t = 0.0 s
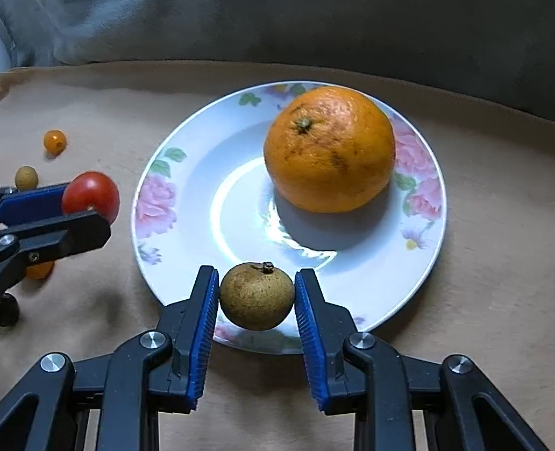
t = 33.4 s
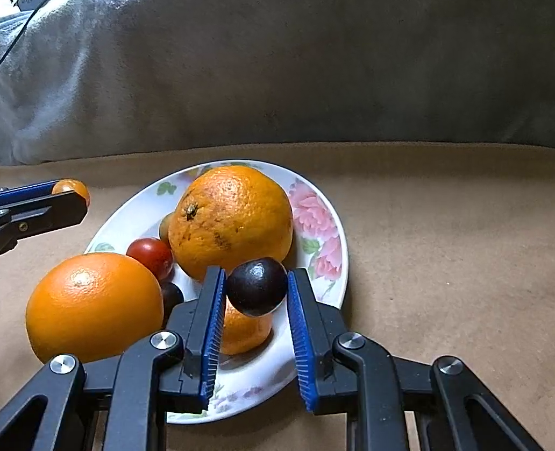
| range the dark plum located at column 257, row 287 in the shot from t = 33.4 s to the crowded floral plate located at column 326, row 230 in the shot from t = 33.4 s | 8.0 centimeters. |
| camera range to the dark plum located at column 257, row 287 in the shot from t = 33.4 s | 11.5 centimeters. |
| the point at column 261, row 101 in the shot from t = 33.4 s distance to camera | 23.2 centimeters. |
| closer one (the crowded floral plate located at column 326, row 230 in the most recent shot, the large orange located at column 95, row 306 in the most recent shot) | The large orange. |
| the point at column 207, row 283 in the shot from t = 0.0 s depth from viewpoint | 10.7 centimeters. |
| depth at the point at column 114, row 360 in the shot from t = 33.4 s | 7.5 centimeters. |
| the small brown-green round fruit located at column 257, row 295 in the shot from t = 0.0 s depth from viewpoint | 11.2 centimeters. |
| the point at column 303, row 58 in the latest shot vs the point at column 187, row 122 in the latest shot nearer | The point at column 303, row 58 in the latest shot. |
